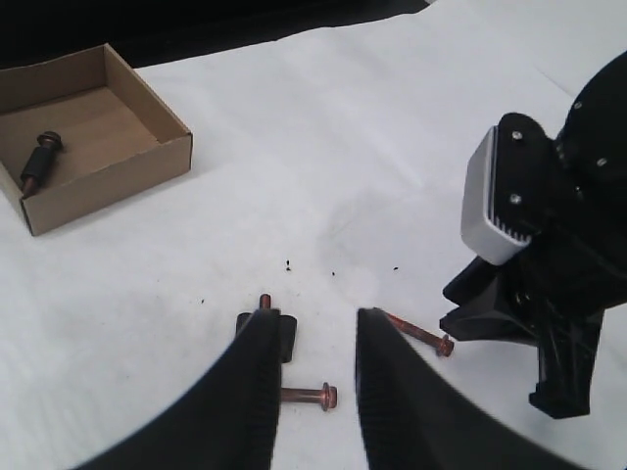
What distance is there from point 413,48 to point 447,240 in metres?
0.35

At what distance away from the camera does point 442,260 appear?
477 millimetres

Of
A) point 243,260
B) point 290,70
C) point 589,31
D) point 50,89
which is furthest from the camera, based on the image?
point 589,31

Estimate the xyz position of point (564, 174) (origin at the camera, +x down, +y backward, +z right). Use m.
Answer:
(-0.018, -0.225, 0.116)

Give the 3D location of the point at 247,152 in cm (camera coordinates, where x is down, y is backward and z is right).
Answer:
(-6.5, -50.9, -7.0)

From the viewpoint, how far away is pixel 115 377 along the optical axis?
343 mm

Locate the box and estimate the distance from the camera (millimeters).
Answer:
(108,181), 407 millimeters

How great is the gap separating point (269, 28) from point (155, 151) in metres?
0.34

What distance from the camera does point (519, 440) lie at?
0.217 ft

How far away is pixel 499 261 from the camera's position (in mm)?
214

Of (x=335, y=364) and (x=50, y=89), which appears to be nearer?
(x=335, y=364)

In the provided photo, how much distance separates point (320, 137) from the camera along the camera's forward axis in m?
0.55

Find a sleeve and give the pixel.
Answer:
(287,337)

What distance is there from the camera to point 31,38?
0.54 metres

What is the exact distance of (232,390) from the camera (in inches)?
3.15

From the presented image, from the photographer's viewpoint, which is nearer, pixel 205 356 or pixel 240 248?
pixel 205 356

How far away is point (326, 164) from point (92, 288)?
26.1cm

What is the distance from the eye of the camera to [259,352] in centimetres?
9.3

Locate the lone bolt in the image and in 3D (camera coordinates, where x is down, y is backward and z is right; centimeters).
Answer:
[418, 333], at (10.2, -41.4, 8.9)

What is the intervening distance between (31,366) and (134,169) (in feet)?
0.56
